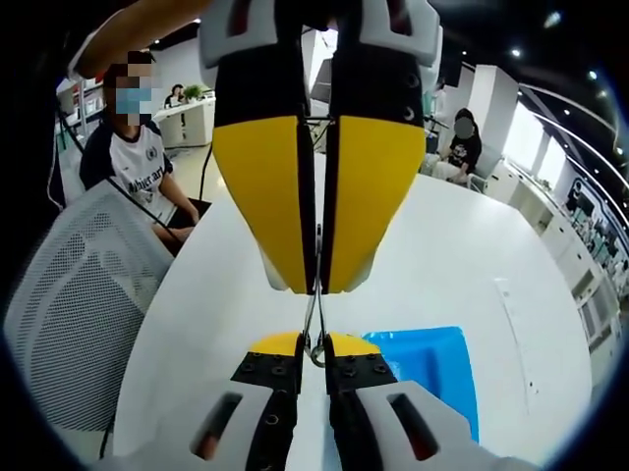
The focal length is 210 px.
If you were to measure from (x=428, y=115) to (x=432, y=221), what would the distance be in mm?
1463

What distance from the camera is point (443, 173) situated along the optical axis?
165.6 centimetres

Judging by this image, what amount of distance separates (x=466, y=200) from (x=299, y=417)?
0.718 metres

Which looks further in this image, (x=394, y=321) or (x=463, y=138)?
(x=463, y=138)

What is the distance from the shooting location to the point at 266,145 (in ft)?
0.134

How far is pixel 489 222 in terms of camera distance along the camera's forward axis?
47.3 cm

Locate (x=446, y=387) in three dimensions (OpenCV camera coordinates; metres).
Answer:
(0.145, 0.165, 0.154)

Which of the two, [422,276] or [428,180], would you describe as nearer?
[422,276]

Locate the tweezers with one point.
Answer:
(314,285)

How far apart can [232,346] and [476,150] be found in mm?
2247

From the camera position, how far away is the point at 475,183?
1.484 metres

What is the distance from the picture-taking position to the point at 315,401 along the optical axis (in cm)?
15.8

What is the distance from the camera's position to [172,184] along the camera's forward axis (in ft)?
2.148

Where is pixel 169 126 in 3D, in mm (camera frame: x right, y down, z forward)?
(-2480, -1915, 2452)

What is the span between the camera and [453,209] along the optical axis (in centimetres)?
47.9

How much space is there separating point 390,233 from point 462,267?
6.23 inches

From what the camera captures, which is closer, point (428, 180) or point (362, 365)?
point (362, 365)

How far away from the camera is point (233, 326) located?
20.7cm
